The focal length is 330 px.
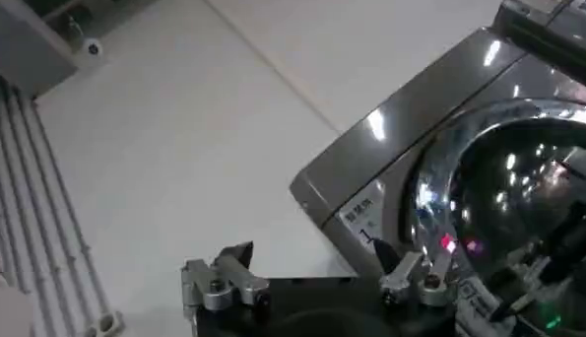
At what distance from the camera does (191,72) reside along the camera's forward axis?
2.04 meters

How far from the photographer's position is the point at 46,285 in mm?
1632

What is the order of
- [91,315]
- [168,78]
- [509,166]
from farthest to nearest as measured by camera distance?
[168,78]
[91,315]
[509,166]

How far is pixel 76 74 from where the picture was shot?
90.04 inches

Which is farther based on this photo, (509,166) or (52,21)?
(52,21)

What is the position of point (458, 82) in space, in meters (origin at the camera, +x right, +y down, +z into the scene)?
(0.401, -0.209, 0.776)

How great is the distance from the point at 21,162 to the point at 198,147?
1.19 metres

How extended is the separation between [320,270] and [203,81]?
1319 mm

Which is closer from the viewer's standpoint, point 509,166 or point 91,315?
point 509,166

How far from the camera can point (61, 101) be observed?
219.6 centimetres

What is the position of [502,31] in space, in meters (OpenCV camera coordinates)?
(0.548, -0.359, 0.832)

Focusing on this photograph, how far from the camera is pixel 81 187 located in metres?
1.85

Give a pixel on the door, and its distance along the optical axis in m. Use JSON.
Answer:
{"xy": [519, 195], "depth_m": 0.690}

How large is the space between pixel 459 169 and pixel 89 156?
78.62 inches

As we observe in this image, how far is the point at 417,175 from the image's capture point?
69.7 cm

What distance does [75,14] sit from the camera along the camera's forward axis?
244.9 cm

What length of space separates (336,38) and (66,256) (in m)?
1.87

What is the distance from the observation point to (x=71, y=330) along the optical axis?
1.51 meters
